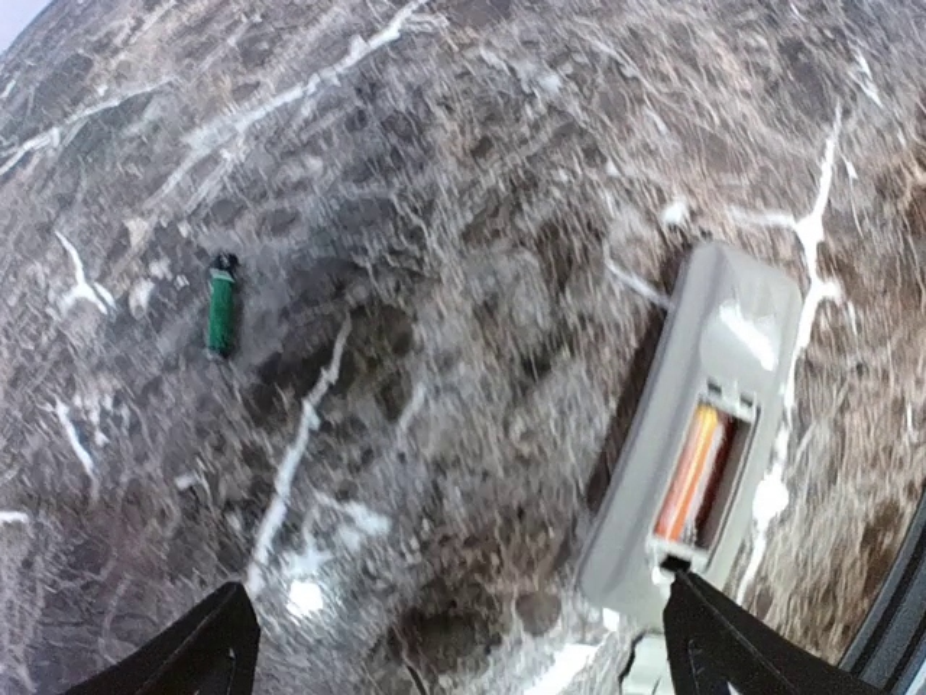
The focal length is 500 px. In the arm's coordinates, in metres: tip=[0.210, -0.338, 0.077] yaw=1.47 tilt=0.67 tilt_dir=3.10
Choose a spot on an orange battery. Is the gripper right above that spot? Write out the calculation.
Orange battery: at (699, 466)
Spot straight below the gripper: (470, 561)
Error right in the image ~ 0.073 m
Error up in the image ~ 0.027 m
Image right, in the arm's axes = (cos(yaw), sin(yaw)) = (cos(1.47), sin(1.47)) = (0.101, 0.995)
Image up, in the arm's axes = (-sin(yaw), cos(yaw)) = (-0.995, 0.101)
Move = error right * image right + error up * image up = 0.073 * (0.101, 0.995) + 0.027 * (-0.995, 0.101) = (-0.019, 0.075) m
Target = tip + move = (0.210, -0.338) + (-0.019, 0.075) = (0.191, -0.263) m
Distance to move = sqrt((-0.019)**2 + 0.075**2) = 0.077 m
Lined up (within 0.02 m)? 0.077 >= 0.02, so no
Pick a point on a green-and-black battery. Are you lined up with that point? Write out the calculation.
Green-and-black battery: at (220, 343)
Spot straight below the gripper: (470, 561)
Error right in the image ~ -0.091 m
Error up in the image ~ 0.075 m
Image right, in the arm's axes = (cos(yaw), sin(yaw)) = (cos(1.47), sin(1.47)) = (0.101, 0.995)
Image up, in the arm's axes = (-sin(yaw), cos(yaw)) = (-0.995, 0.101)
Move = error right * image right + error up * image up = -0.091 * (0.101, 0.995) + 0.075 * (-0.995, 0.101) = (-0.084, -0.083) m
Target = tip + move = (0.210, -0.338) + (-0.084, -0.083) = (0.126, -0.421) m
Distance to move = sqrt((-0.084)**2 + (-0.083)**2) = 0.118 m
Lined up (within 0.02 m)? 0.118 >= 0.02, so no
